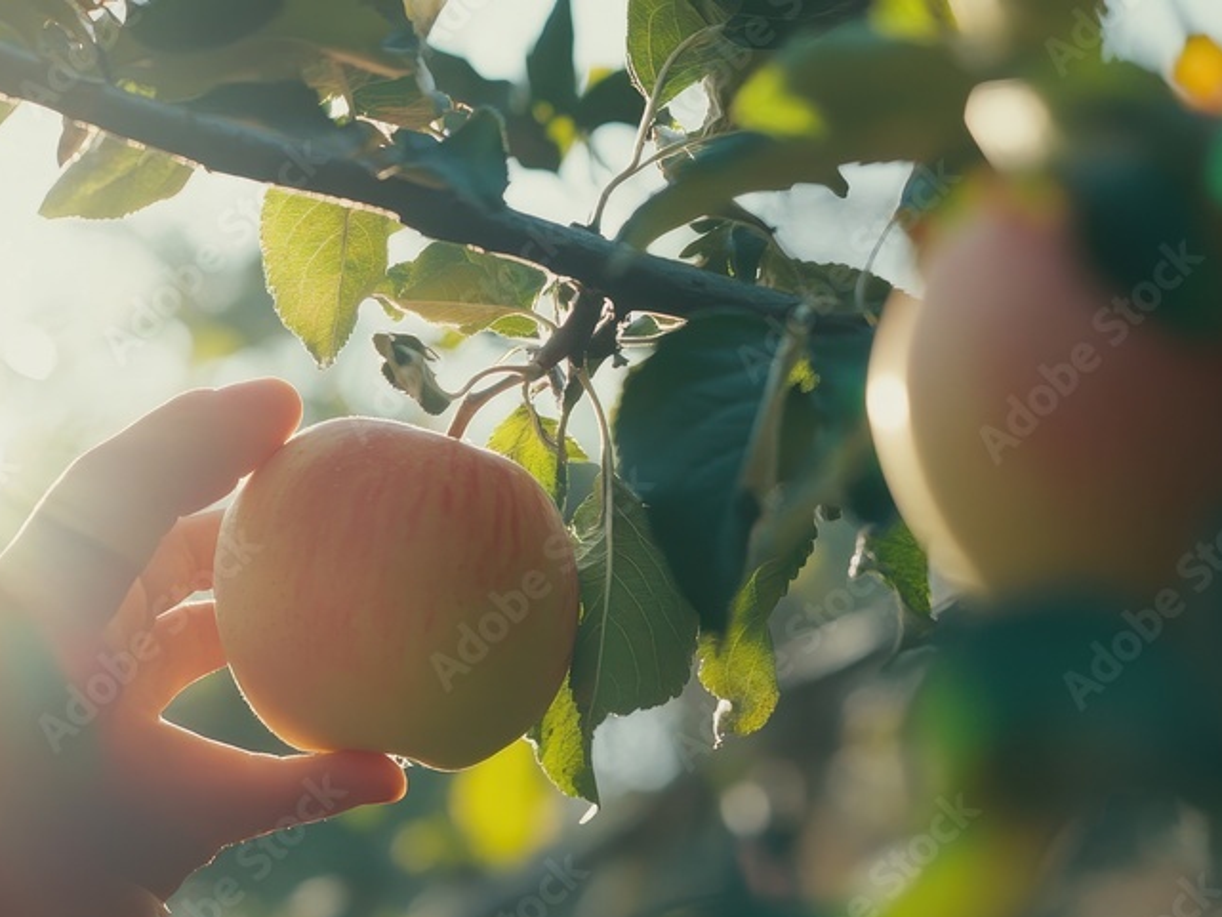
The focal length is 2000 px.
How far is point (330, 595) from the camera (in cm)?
50.2
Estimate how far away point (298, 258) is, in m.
0.572
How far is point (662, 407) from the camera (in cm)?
41.3
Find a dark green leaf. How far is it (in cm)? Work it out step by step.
Position in the image: (696, 450)
Endpoints: (700, 317), (704, 626)
Size in pixels = √((704 - 700)² + (626 - 317)²) = 309 px
Real size ≈ 6.2 cm
Depth = focal length · real size / size in pixels = 2000 · 6.2 / 309 = 40.1 cm
